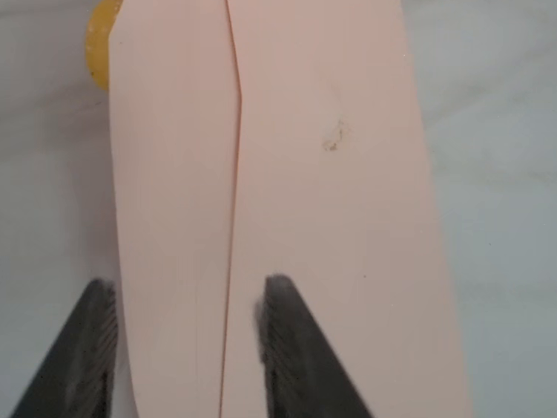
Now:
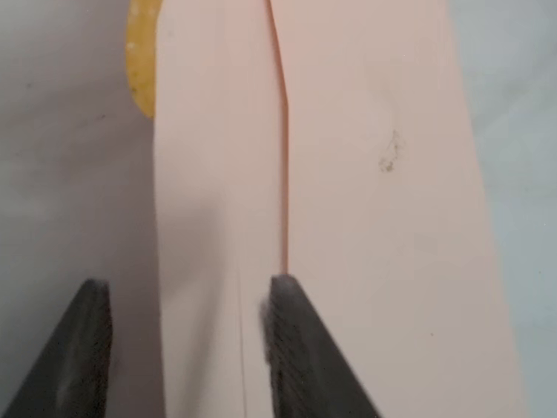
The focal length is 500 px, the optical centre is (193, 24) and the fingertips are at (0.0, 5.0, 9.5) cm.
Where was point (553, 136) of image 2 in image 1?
[528, 133]
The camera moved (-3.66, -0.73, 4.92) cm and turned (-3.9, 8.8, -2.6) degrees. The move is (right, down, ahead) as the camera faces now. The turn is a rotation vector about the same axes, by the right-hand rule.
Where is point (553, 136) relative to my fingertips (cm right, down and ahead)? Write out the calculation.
In image 1: (528, 133)
Lens distortion: small
Without the rotation = (528, 133) rotated by (3.9, -8.8, 2.6) degrees = (419, 102)
Parallax in x = 419 − 553 = -134 px
Pixels from centre = 419 − 193 = 226 px
Depth = (focal length × move right − pixels from centre × move ahead) ÷ parallax = (500 × (-3.66) − 226 × 4.92) ÷ (-134) = (-1830 − 1111.92) ÷ (-134) = -2941.92 ÷ (-134) = 22.0 cm
Right of the camera ≈ 15.9 cm
Down from the camera ≈ 4.6 cm
From the fingertips = (right, down, depth) − fingertips = (15.9, 4.6, 22.0) − (0.0, 5.0, 9.5) = (15.9, -0.4, 12.5) cm
If I closed now, would that point be between the fingertips? no
